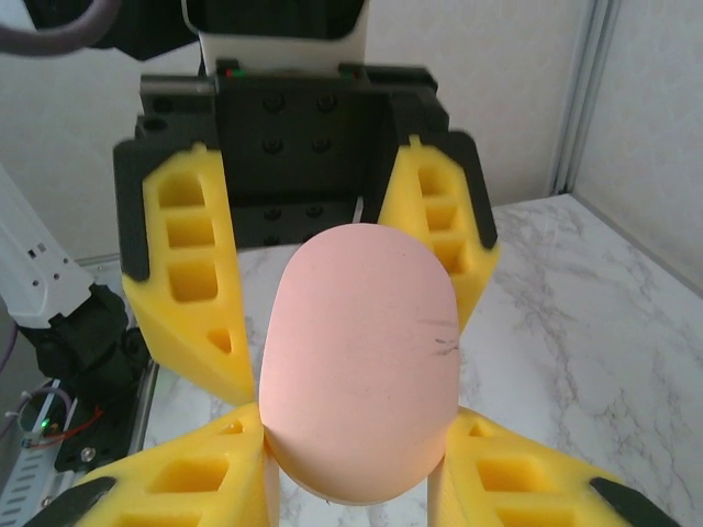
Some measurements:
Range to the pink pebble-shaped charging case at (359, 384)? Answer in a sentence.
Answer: The pink pebble-shaped charging case at (359, 384) sits 8.3 centimeters from the camera.
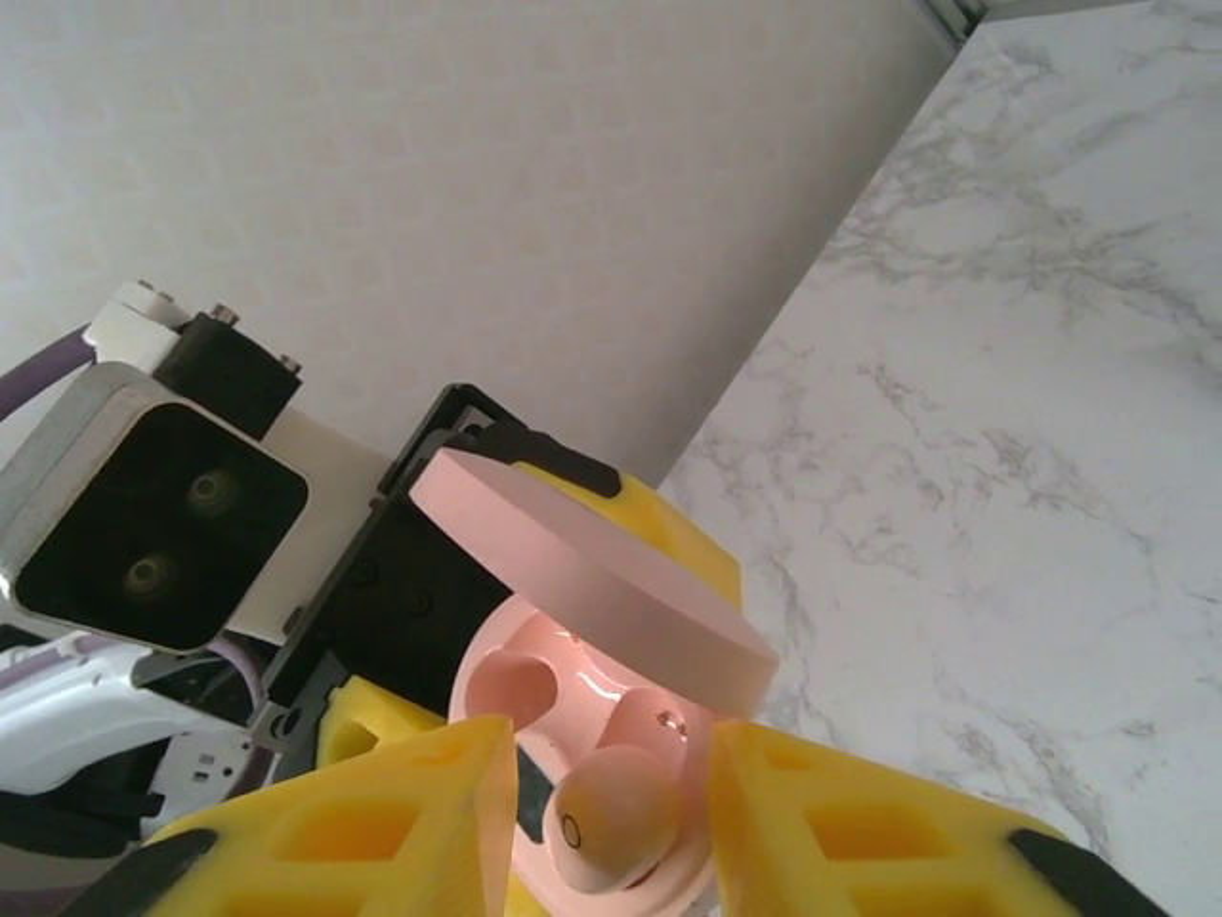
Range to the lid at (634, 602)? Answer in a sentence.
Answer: The lid at (634, 602) sits 9.0 centimeters from the camera.
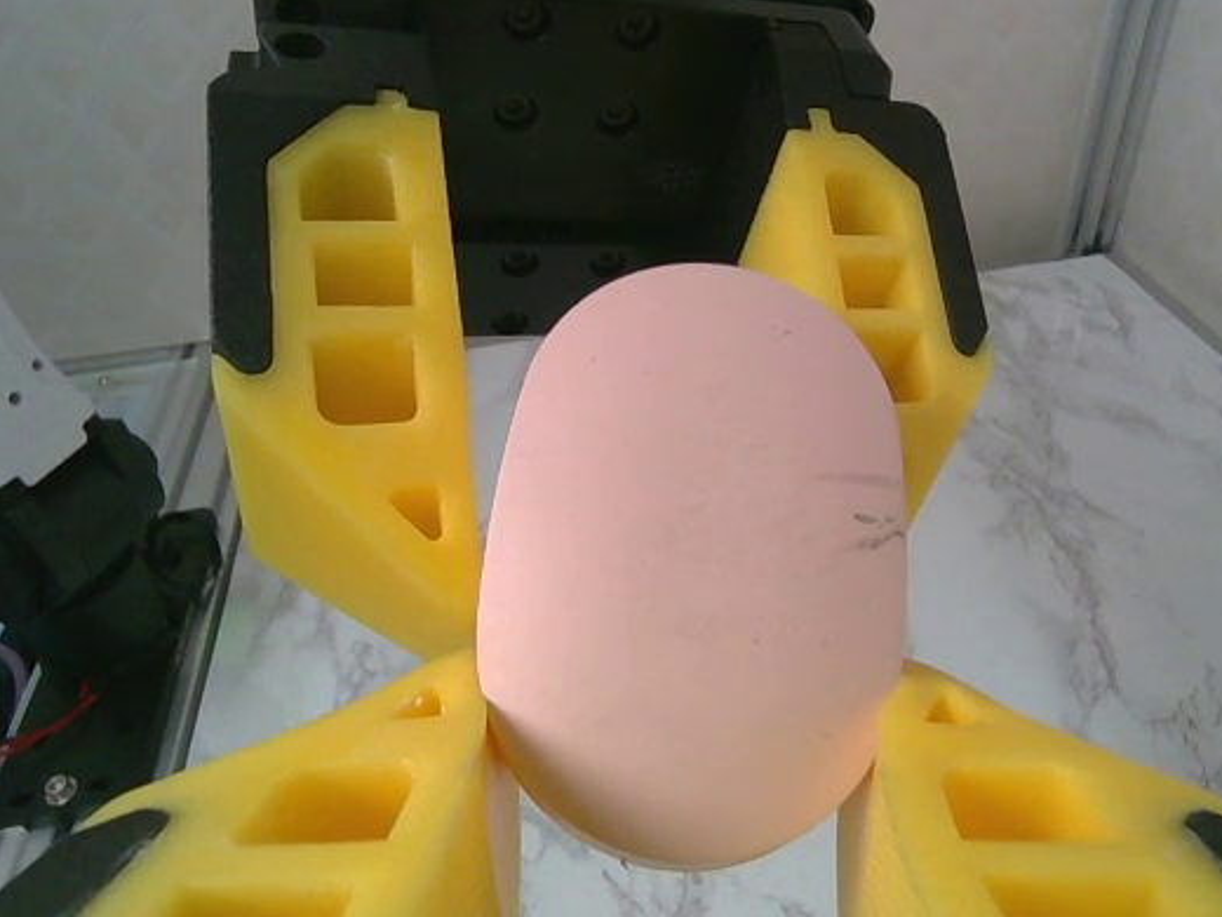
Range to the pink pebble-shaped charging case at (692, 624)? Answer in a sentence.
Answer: The pink pebble-shaped charging case at (692, 624) sits 8.3 centimeters from the camera.
